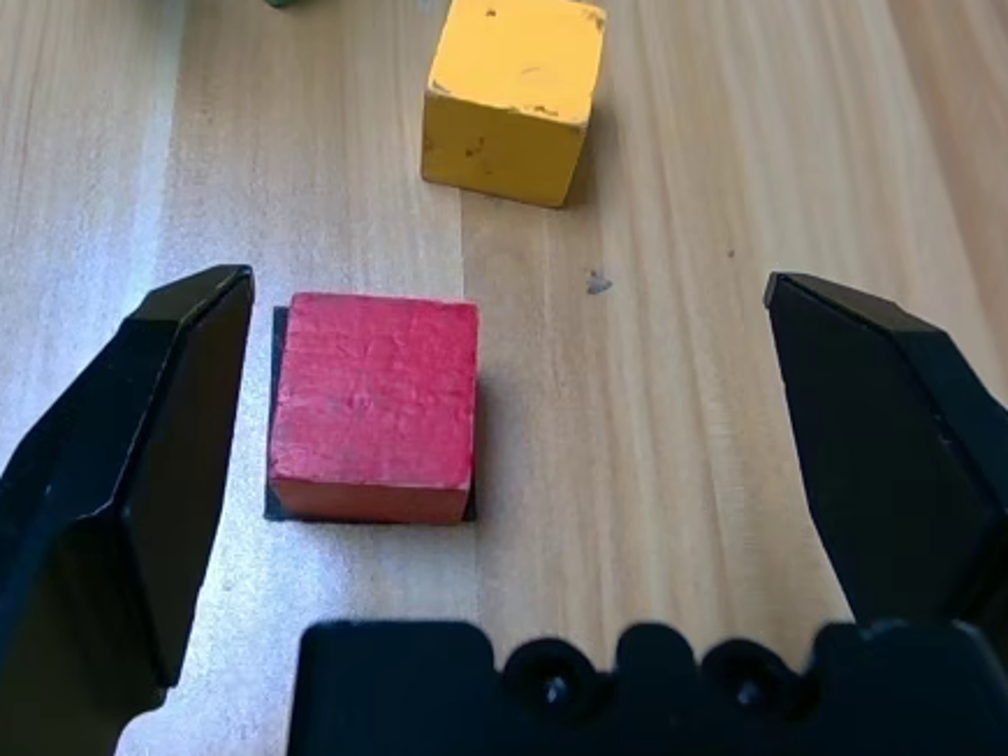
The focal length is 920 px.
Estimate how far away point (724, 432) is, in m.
0.218
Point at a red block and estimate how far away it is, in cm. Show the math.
Position in the image: (371, 425)
Opposite edges: (368, 518), (378, 298)
Size in the image = sqrt((378 - 368)**2 + (518 - 298)**2) = 220 px
Actual size ~ 4.7 cm
Distance from the camera = focal length * actual size / size in the image = 920 * 4.7 / 220 = 19.7 cm
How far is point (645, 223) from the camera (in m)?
0.243
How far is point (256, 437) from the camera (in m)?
0.215
